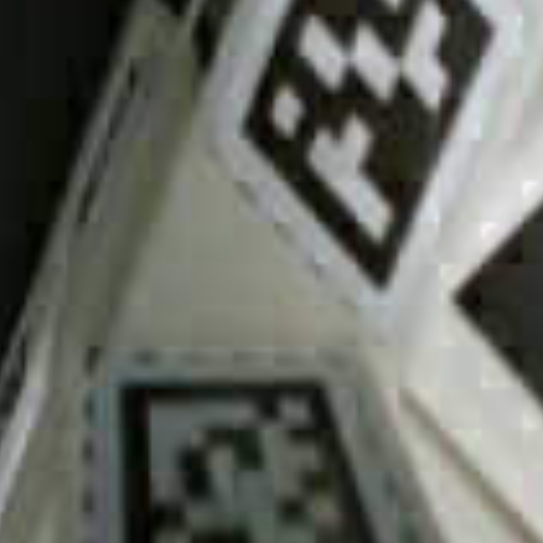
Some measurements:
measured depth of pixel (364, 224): 9.1 centimetres
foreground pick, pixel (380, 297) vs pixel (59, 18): pixel (380, 297)
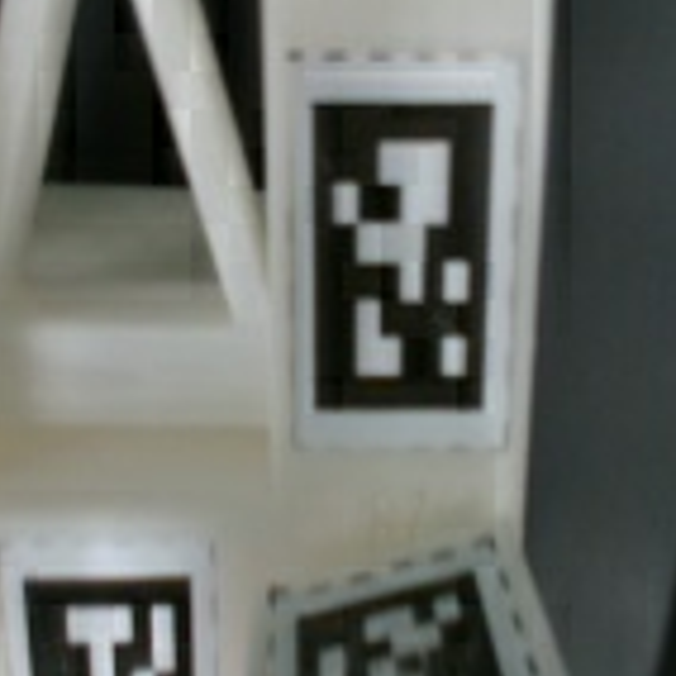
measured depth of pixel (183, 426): 10.5 centimetres
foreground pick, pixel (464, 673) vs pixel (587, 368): pixel (464, 673)
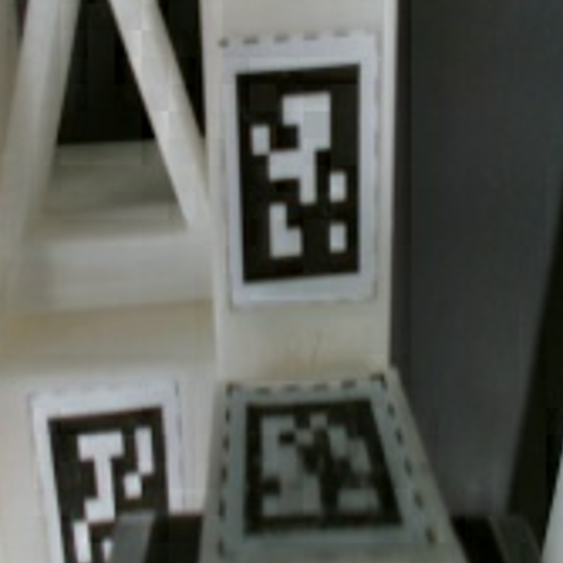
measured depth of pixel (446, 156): 18.9 centimetres
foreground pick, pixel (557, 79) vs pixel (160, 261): pixel (160, 261)
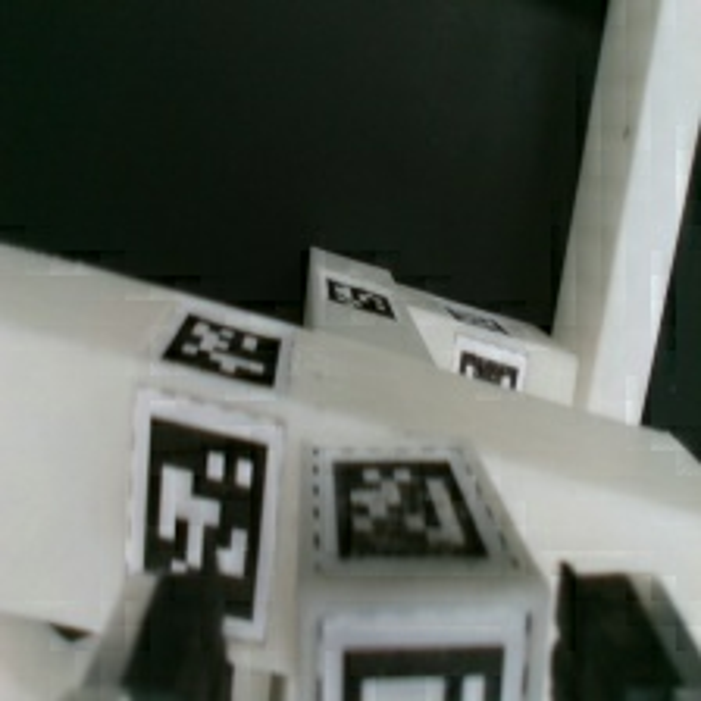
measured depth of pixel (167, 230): 17.5 centimetres
